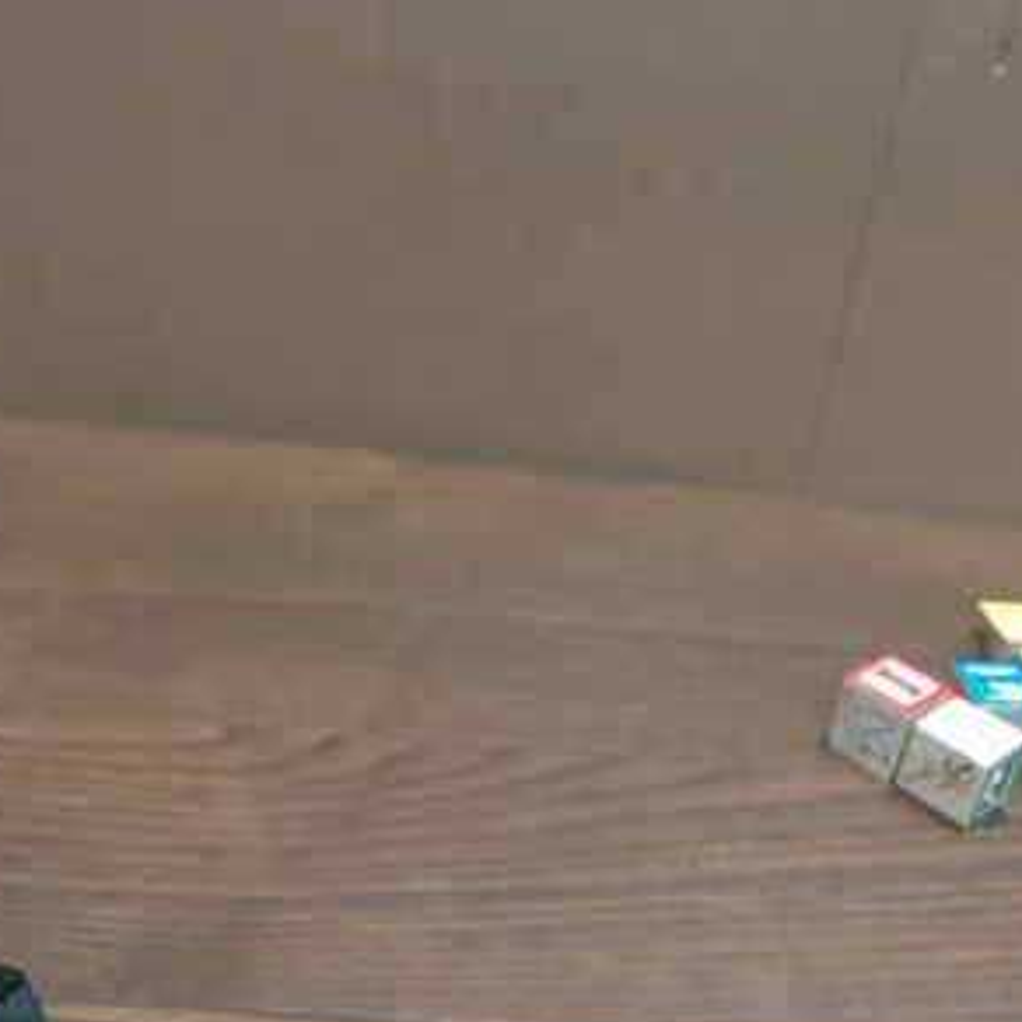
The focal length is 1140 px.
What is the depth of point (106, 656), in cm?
41.6
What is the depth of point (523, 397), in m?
0.594
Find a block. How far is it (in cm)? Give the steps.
Pixel: (894, 694)
Endpoints: (847, 758), (912, 667)
Size in pixels = √((912 − 847)² + (758 − 667)²) = 112 px
Physical size ≈ 4.1 cm
Distance from the camera = focal length × physical size ÷ size in pixels = 1140 × 4.1 ÷ 112 = 41.7 cm
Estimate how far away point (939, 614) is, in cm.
52.7
